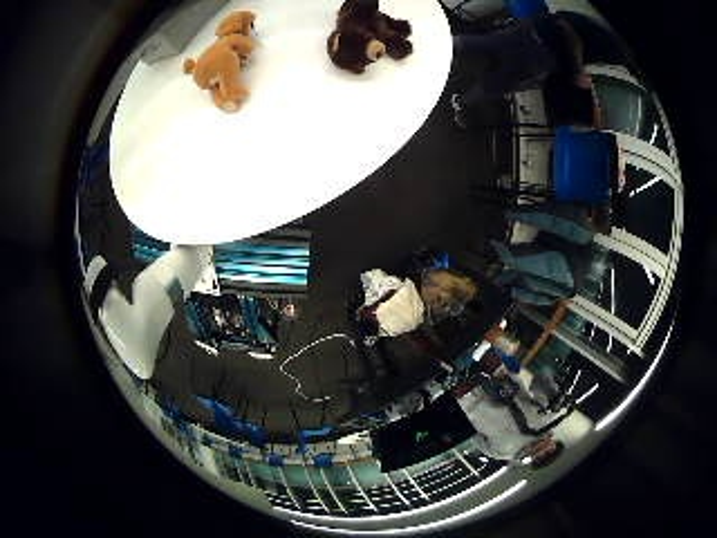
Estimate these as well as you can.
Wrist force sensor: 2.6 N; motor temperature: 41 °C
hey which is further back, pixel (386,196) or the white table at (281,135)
Between pixel (386,196) and the white table at (281,135), the more distant from the lens is pixel (386,196).
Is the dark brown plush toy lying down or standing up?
Lying down
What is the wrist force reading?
2.6 N
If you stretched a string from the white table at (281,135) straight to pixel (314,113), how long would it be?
Measured point to point, the white table at (281,135) and pixel (314,113) are 69 millimeters apart.
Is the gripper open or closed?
Can't tell, the gripper isn't visible
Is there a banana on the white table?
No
